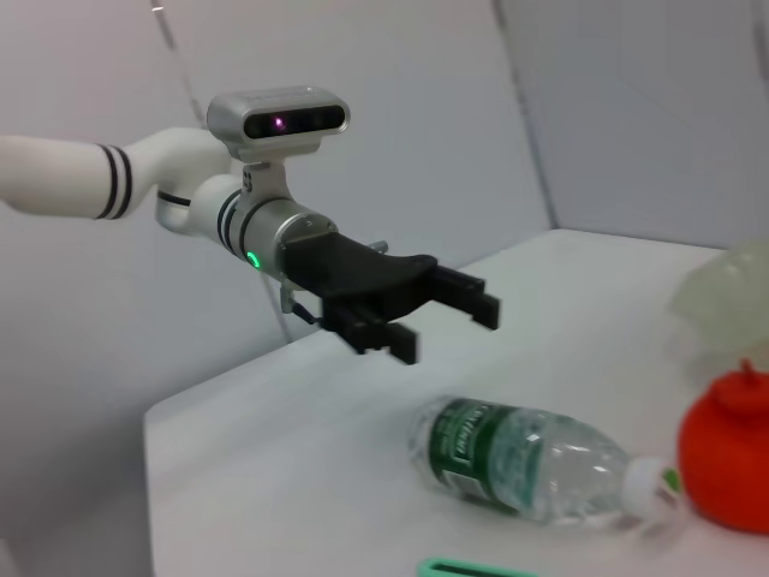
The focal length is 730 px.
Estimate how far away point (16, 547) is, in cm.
88.5
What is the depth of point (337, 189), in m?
0.932
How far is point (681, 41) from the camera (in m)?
0.681
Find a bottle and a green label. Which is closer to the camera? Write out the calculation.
Bottle: pixel (543, 465), depth ≈ 40.2 cm
Green label: pixel (465, 426), depth ≈ 44.7 cm
Comparison: 40.2 < 44.7
Answer: bottle
